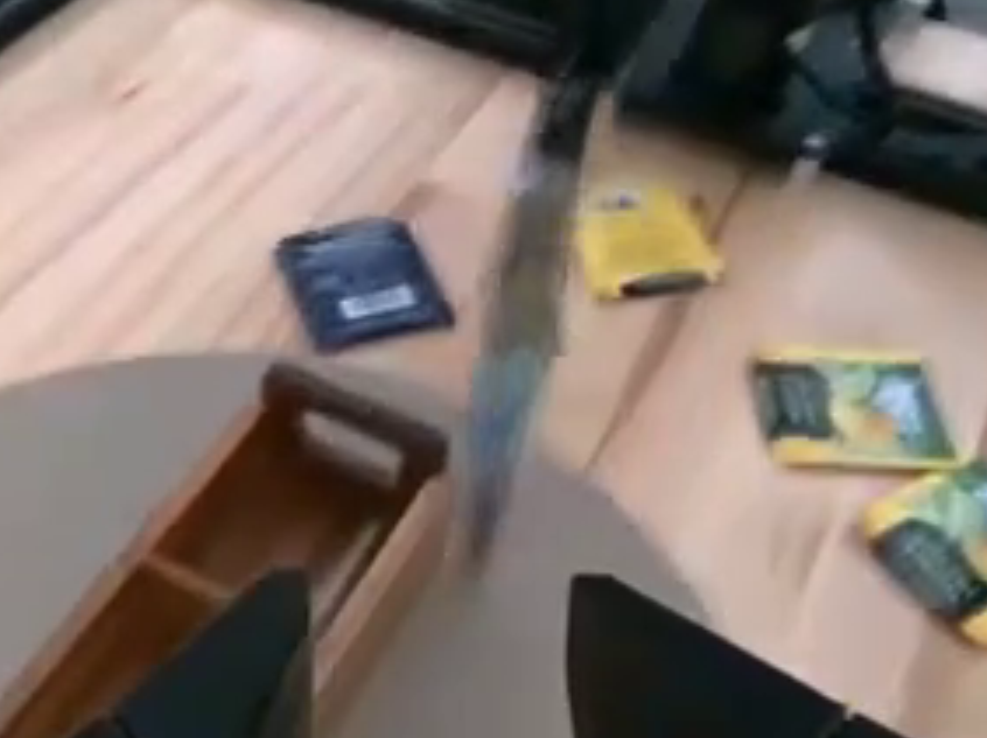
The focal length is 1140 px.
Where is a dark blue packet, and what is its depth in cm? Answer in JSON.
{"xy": [358, 274], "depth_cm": 51.4}
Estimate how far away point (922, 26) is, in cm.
67.3
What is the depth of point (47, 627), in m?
0.40
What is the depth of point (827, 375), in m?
0.49
